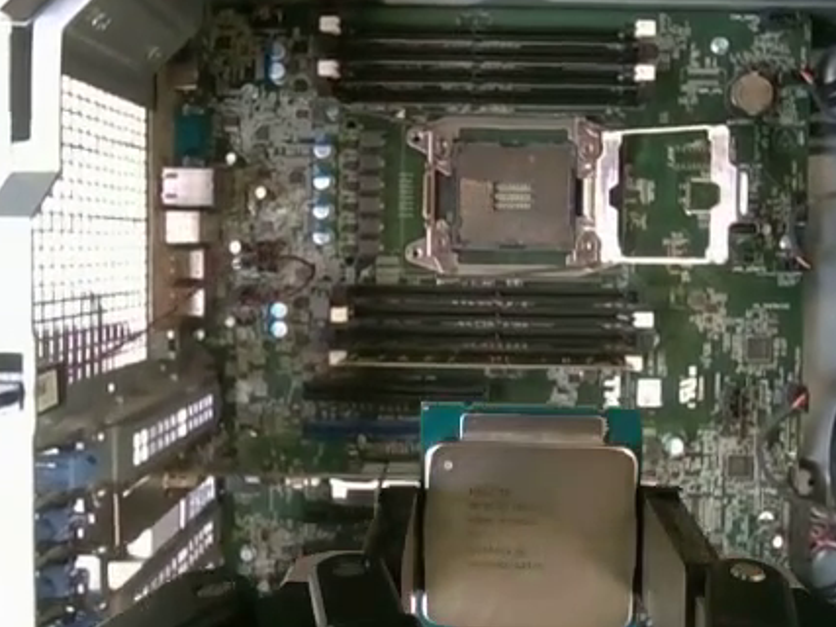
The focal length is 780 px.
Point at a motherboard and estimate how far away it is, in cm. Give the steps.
Location: (510, 204)
Edge pixels: (210, 293), (799, 293)
Size in pixels = 799 − 210 = 589 px
Real size ≈ 28.9 cm
Depth = focal length × real size ÷ size in pixels = 780 × 28.9 ÷ 589 = 38.3 cm
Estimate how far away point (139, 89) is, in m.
0.329
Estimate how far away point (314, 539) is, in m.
0.386
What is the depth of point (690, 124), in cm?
37.6
